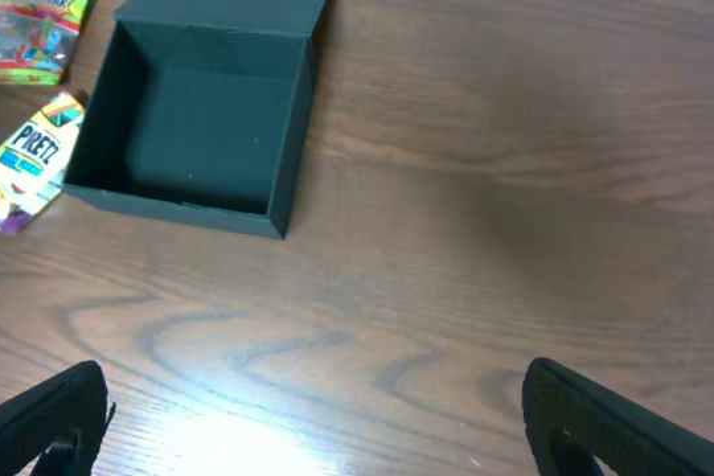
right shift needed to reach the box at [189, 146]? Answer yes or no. No
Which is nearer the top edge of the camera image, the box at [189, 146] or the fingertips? The box at [189, 146]
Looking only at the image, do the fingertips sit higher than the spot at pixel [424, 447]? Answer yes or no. Yes
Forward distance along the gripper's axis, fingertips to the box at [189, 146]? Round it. 16 in
